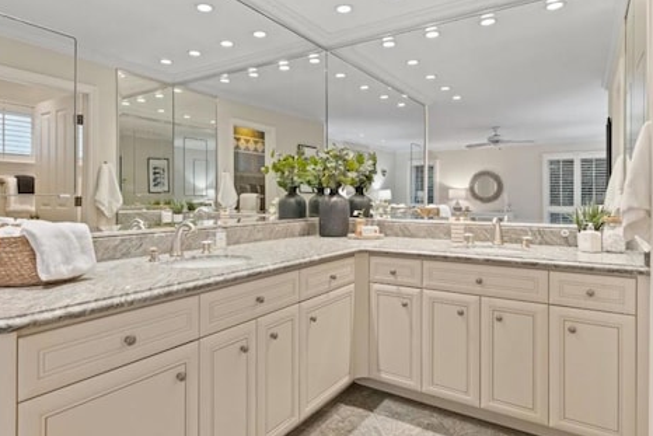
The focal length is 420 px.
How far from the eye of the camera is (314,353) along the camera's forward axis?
221 centimetres

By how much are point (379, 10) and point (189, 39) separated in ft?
4.23

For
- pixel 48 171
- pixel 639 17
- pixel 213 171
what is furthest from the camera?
pixel 213 171

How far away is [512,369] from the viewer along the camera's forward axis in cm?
221

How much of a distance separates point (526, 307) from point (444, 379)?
60cm

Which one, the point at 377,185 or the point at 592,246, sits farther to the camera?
the point at 377,185

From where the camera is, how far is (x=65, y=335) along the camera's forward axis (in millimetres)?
1134

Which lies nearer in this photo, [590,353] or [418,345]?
[590,353]

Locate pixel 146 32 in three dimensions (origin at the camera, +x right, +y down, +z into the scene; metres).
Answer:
(-0.97, -1.00, 2.19)

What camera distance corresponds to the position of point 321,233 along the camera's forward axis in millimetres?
3148

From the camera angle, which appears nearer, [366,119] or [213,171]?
[213,171]

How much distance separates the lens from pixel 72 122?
72.3 inches

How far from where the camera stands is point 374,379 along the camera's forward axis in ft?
8.54

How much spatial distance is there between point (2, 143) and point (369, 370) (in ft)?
7.23

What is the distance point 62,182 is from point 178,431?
1147mm

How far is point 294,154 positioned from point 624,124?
2098 mm

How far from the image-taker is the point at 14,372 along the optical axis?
1.03m

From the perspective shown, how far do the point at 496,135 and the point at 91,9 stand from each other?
269 cm

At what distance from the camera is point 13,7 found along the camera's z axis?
1.62 metres

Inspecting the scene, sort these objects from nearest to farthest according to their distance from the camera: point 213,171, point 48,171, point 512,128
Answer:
point 48,171, point 213,171, point 512,128

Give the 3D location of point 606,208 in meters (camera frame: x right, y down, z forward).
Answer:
(1.60, -0.06, 2.47)

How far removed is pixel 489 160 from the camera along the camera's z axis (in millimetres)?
3075

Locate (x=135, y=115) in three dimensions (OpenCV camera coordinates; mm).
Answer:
(-996, -534, 2121)
